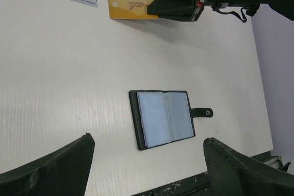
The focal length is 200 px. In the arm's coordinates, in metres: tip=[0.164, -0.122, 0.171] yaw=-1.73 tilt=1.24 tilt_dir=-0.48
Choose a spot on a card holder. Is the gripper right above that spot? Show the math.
Card holder: pixel (163, 119)
Where the gripper would land: (71, 151)
Error right in the image ≈ 0.159 m
Error up in the image ≈ 0.067 m
Image right, in the arm's axes = (cos(yaw), sin(yaw)) = (cos(-1.73), sin(-1.73)) = (-0.159, -0.987)
Image up, in the arm's axes = (-sin(yaw), cos(yaw)) = (0.987, -0.159)
Move = error right × image right + error up × image up = 0.159 × (-0.159, -0.987) + 0.067 × (0.987, -0.159) = (0.041, -0.168) m
New position = tip + move = (0.164, -0.122) + (0.041, -0.168) = (0.205, -0.290) m
Length of the move = √(0.041² + (-0.168)²) = 0.173 m
Lined up (within 0.02 m)? 0.173 ≥ 0.02, so no
